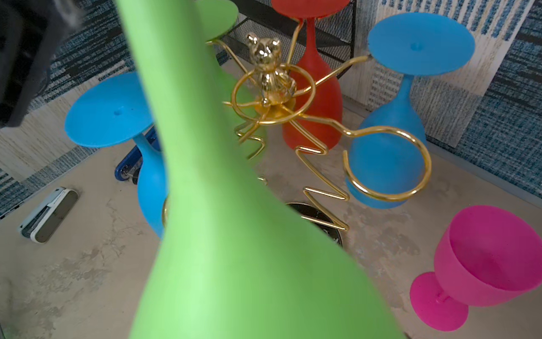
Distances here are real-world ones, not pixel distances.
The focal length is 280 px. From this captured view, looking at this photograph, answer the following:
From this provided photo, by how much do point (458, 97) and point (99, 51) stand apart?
2.366ft

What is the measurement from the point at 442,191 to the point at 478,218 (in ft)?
0.681

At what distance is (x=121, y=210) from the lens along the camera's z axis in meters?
0.554

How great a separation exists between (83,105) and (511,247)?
0.413 m

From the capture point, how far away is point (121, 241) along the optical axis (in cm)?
51.3

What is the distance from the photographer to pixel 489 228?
0.960ft

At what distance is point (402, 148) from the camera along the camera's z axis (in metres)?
0.266

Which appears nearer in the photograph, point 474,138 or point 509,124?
point 509,124

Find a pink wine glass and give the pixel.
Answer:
(490, 263)

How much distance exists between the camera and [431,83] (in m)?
0.514

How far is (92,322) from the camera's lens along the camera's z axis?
43.5 cm

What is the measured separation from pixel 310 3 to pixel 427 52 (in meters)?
0.118

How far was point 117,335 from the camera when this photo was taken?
418 mm

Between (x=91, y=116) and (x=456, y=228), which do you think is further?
(x=456, y=228)

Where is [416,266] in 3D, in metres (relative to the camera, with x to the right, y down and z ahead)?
(0.220, 0.137, 0.415)

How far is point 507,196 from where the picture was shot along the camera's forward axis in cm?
46.1

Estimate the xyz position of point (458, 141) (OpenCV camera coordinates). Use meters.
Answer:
(0.357, -0.049, 0.533)

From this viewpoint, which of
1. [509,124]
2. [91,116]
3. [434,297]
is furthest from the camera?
[509,124]
